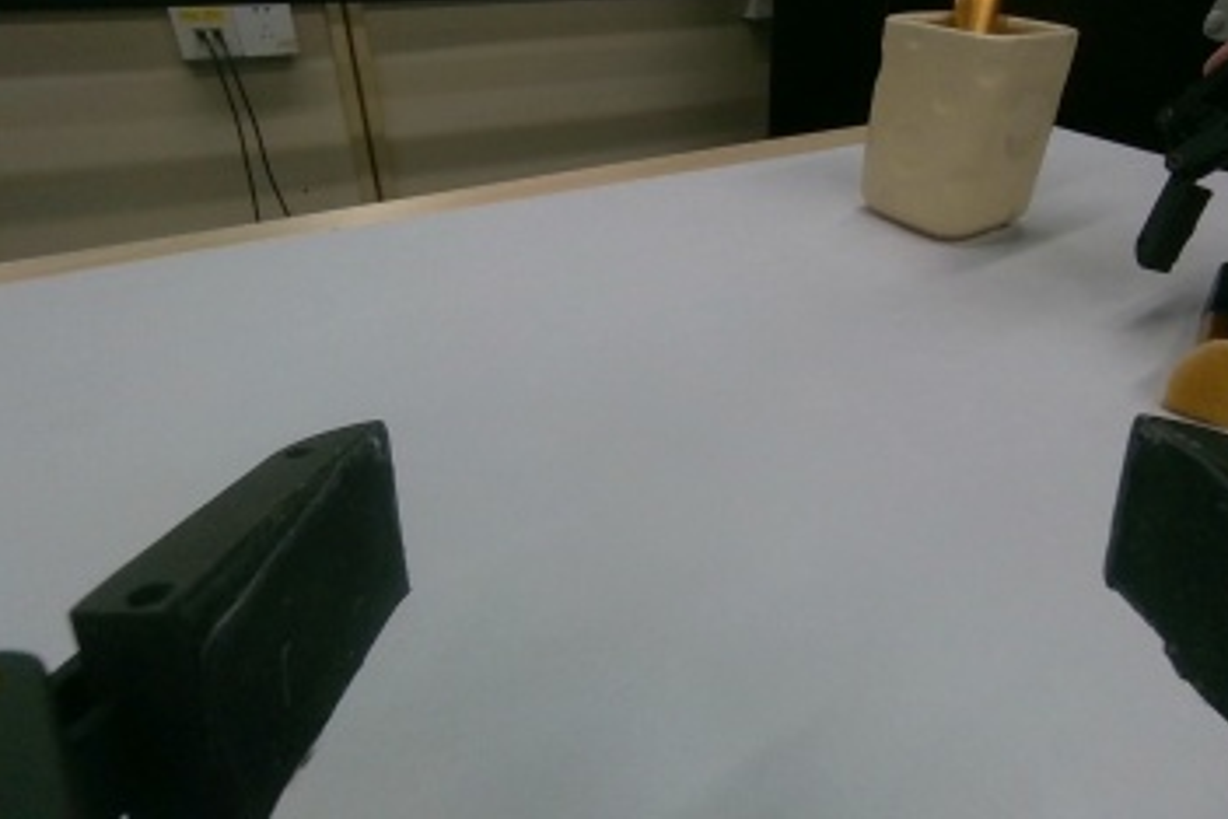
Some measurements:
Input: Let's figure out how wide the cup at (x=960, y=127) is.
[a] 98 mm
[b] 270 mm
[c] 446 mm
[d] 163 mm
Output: [a]
